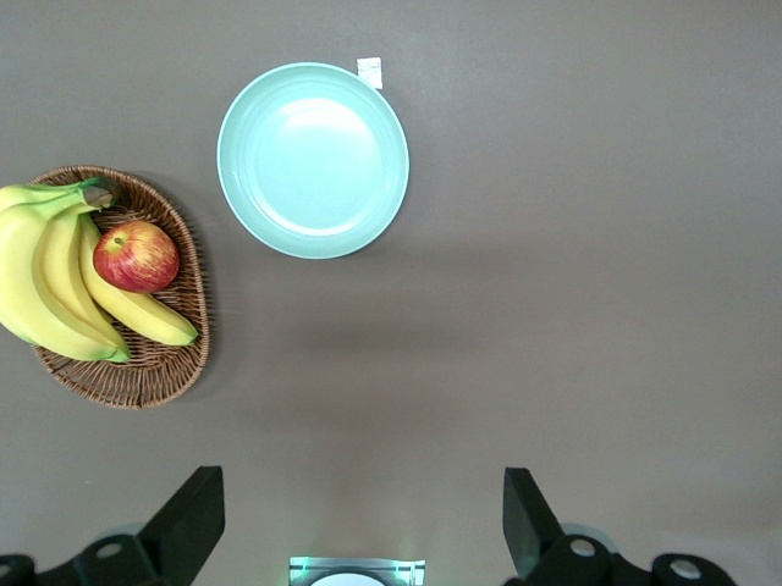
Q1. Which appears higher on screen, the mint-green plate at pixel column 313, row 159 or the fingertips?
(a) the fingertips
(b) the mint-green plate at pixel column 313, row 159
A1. b

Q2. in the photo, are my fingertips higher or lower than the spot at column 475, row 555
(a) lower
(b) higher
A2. b

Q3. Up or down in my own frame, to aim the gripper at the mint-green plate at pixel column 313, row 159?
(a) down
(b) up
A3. b

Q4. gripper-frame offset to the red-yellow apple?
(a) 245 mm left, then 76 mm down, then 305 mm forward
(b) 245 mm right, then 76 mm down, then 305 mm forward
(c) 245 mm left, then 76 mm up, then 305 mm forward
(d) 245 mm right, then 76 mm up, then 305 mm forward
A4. c

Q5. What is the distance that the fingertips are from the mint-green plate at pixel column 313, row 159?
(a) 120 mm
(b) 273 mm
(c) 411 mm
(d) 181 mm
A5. c

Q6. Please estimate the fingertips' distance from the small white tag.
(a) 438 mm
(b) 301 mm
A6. a

